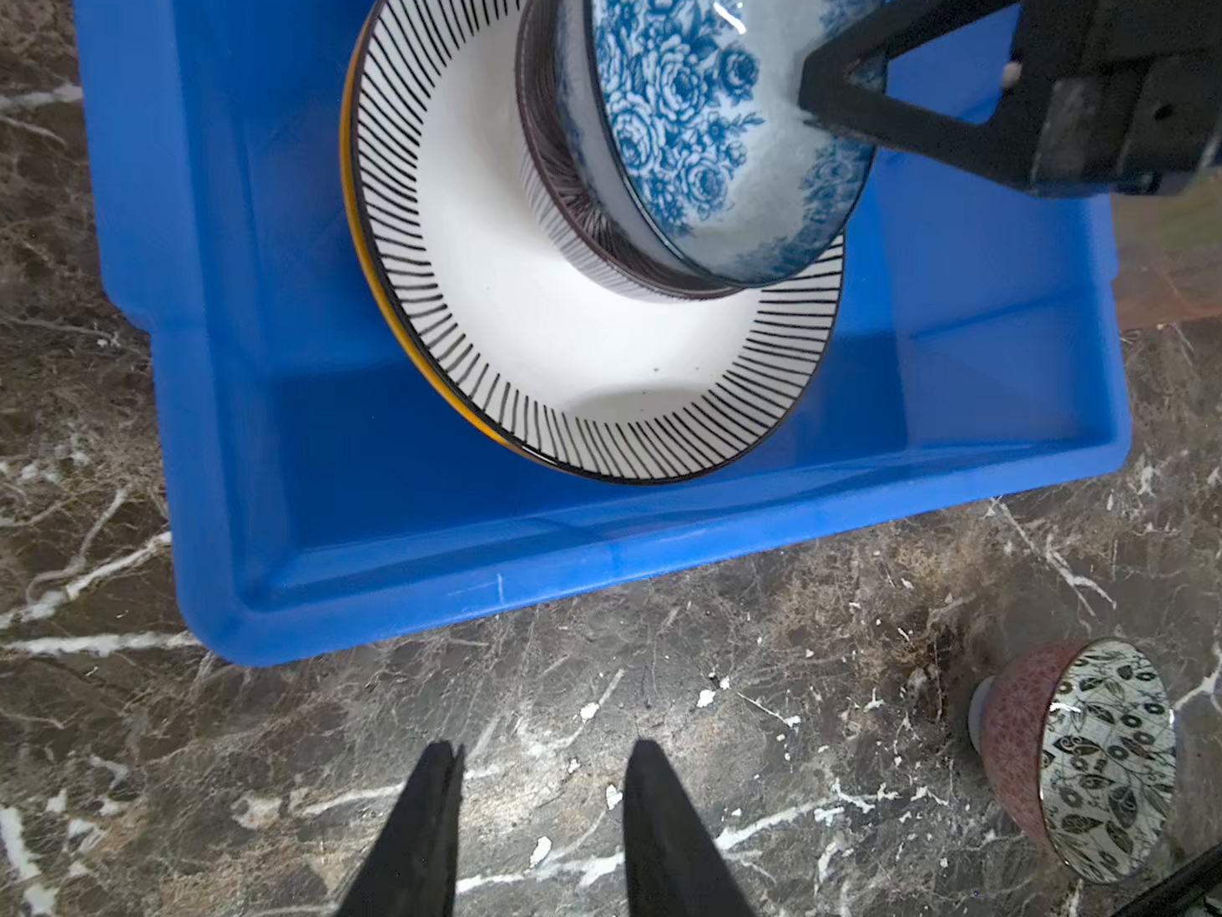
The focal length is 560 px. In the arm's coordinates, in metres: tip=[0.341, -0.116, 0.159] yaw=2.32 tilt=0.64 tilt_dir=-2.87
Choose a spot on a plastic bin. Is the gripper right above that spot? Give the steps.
Plastic bin: pixel (528, 582)
Spot straight below the gripper: (420, 620)
Gap right in the picture ≈ 0.016 m
Gap up in the picture ≈ 0.025 m
Picture right, in the arm's axes = (cos(yaw), sin(yaw)) = (cos(2.32), sin(2.32)) = (-0.681, 0.732)
Picture up, in the arm's axes = (-sin(yaw), cos(yaw)) = (-0.732, -0.681)
Move = gap right × picture right + gap up × picture up = 0.016 × (-0.681, 0.732) + 0.025 × (-0.732, -0.681) = (-0.029, -0.005) m
Target = tip + move = (0.341, -0.116) + (-0.029, -0.005) = (0.312, -0.121) m
Distance to move = √((-0.029)² + (-0.005)²) = 0.029 m
Lined up (within 0.02 m)? 0.029 ≥ 0.02, so no
